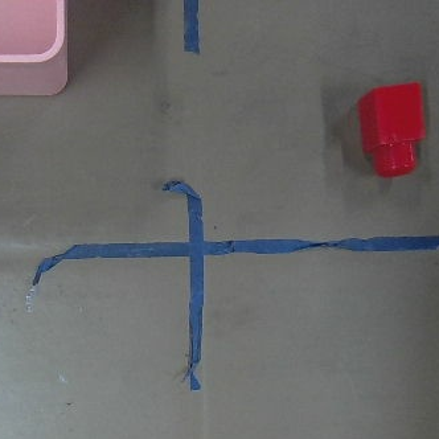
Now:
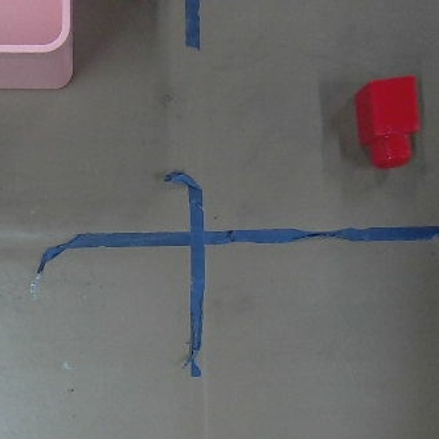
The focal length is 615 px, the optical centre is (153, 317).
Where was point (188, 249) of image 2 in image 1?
[187, 259]
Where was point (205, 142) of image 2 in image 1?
[204, 150]
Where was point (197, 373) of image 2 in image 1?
[197, 386]
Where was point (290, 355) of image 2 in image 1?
[291, 367]
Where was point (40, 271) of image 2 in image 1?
[35, 283]
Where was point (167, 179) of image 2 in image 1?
[165, 188]
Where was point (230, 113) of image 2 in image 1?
[230, 120]
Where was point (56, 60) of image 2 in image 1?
[50, 68]
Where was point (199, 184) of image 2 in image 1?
[198, 193]
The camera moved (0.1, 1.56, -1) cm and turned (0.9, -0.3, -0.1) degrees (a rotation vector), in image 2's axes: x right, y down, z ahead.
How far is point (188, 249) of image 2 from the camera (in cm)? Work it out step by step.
Match in image 1: (187, 259)
Lens distortion: small
Corrected for the turn = (187, 259) rotated by (-0.9, 0.3, 0.1) degrees = (190, 269)
Shift in y = 269 - 249 = 20 px
Pixels from centre = 269 - 317 = -48 px
Depth = (focal length * move down - pixels from centre * move ahead) / shift = (615 * 1.56 - (-48) * (-1)) / 20 = (959.4 - 48) / 20 = 911.4 / 20 = 45.6 cm
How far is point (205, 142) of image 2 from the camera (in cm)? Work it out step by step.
Match in image 1: (204, 150)
Lens distortion: small
Corrected for the turn = (204, 150) rotated by (-0.9, 0.3, 0.1) degrees = (207, 160)
Shift in y = 160 - 142 = 18 px
Pixels from centre = 160 - 317 = -157 px
Depth = (focal length * move down - pixels from centre * move ahead) / shift = (615 * 1.56 - (-157) * (-1)) / 18 = (959.4 - 157) / 18 = 802.4 / 18 = 44.6 cm
